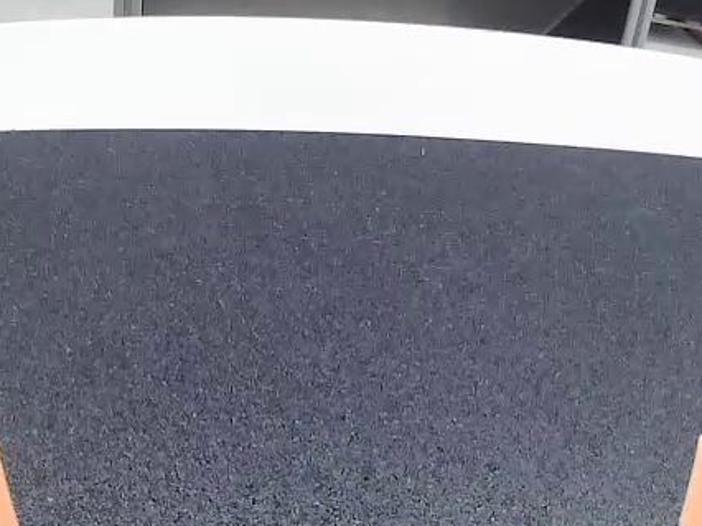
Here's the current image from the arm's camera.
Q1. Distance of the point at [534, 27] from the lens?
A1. The z-distance from the camera to the point at [534, 27] is 1.344 metres.

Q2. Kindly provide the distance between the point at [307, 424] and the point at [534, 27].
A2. Going straight from the point at [307, 424] to the point at [534, 27] covers 1.054 metres.

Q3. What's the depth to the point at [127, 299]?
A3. The estimated depth of the point at [127, 299] from the camera is 0.495 metres.

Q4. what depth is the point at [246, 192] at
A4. Seen from the camera, the point at [246, 192] lies at a depth of 0.594 metres.

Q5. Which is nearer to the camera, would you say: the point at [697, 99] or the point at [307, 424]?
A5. Between the point at [307, 424] and the point at [697, 99], the nearer to the camera turns out to be the point at [307, 424].

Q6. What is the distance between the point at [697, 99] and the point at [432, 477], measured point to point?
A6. Straight-line distance, the point at [697, 99] to the point at [432, 477]: 0.593 metres.

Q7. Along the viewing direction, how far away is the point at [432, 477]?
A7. The camera depth at the point at [432, 477] is 0.422 metres.

